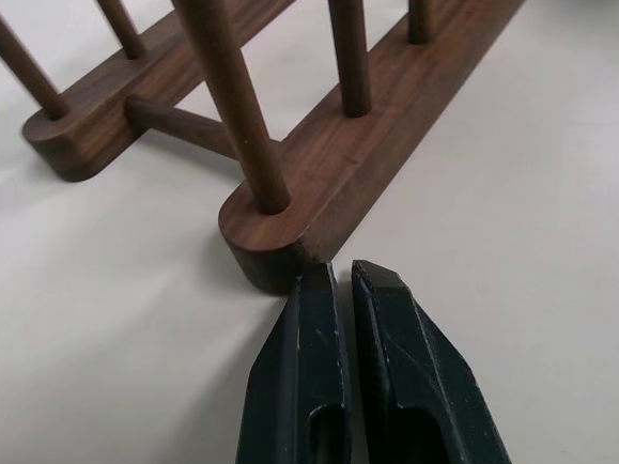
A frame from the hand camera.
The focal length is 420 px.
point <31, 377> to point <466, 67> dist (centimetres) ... 15.0
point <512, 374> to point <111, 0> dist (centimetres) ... 16.2
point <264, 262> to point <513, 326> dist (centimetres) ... 5.4
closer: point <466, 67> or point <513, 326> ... point <513, 326>
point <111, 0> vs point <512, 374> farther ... point <111, 0>
